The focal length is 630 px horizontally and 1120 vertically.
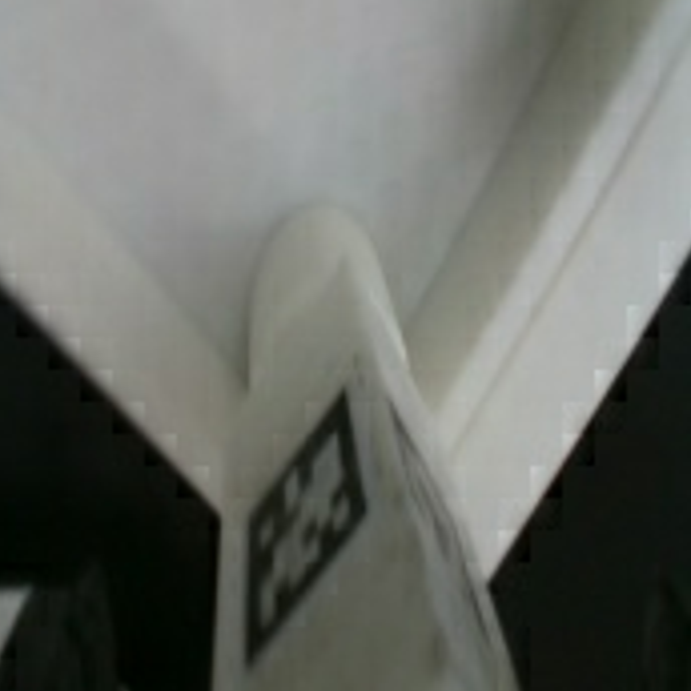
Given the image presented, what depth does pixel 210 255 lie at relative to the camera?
145mm

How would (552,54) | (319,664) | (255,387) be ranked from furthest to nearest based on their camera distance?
1. (552,54)
2. (255,387)
3. (319,664)

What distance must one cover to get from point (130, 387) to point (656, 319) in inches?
5.20

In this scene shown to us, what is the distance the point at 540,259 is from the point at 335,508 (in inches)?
2.46

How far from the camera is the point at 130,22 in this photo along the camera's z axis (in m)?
0.130

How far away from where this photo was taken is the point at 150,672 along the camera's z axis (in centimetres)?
17.4

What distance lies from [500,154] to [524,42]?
0.015m

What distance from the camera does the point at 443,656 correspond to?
0.064 metres

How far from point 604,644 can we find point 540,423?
0.079 m

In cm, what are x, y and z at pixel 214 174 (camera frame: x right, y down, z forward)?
(-2.9, -2.1, 14.0)

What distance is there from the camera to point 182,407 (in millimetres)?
127

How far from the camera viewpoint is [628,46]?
124 mm

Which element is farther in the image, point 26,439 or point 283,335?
point 26,439

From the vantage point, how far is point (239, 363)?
5.96 inches

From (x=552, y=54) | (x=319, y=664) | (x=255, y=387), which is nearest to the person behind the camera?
(x=319, y=664)

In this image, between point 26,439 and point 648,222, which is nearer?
point 648,222

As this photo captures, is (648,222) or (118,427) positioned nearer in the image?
(648,222)

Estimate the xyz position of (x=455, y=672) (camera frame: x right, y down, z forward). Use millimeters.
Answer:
(11, 18, 64)

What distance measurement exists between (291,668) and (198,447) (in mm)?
56

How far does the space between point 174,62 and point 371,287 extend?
5.0cm

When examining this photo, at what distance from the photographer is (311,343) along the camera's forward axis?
0.114m

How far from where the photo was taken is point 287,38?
13.6 centimetres

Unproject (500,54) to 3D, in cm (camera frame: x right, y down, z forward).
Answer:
(3.5, -3.7, 14.3)
